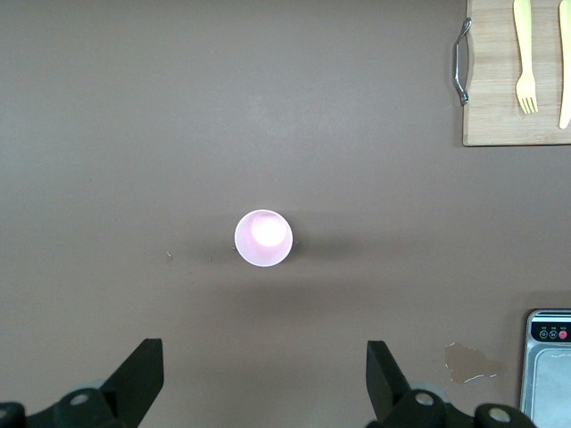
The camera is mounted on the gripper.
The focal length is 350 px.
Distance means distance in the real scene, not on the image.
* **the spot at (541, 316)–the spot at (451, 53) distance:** 41.8 centimeters.
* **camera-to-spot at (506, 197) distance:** 52.2 centimeters.
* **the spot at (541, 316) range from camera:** 52.4 centimeters.
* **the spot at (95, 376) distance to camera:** 57.2 centimeters.
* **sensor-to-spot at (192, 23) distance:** 49.9 centimeters.
